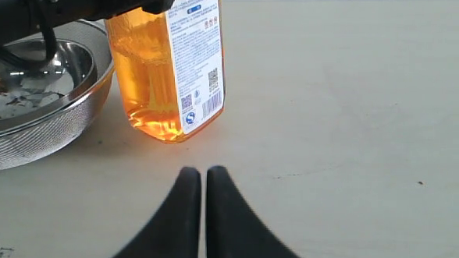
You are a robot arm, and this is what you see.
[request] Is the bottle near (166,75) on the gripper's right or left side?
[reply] left
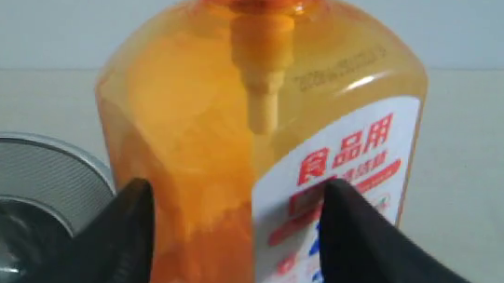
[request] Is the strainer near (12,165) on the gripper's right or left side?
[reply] left
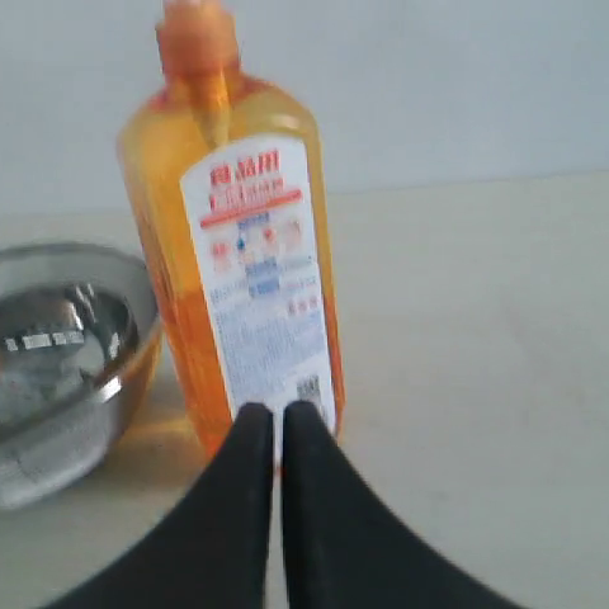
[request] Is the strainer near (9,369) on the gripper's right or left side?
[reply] left
